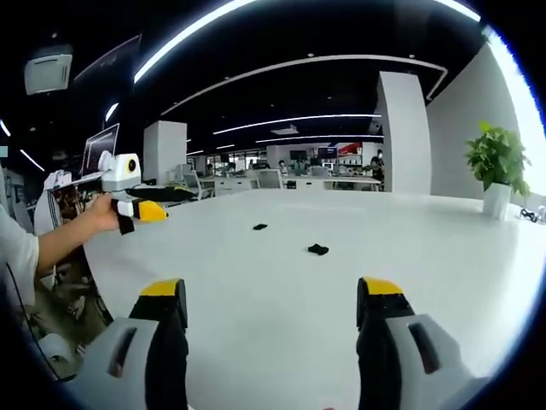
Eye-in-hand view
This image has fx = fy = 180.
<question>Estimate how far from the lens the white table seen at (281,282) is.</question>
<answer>21 centimetres.</answer>
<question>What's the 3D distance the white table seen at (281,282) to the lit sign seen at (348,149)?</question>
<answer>515 centimetres.</answer>
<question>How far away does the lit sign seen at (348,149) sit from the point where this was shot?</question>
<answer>459 centimetres.</answer>
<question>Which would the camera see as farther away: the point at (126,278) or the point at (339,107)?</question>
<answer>The point at (339,107).</answer>
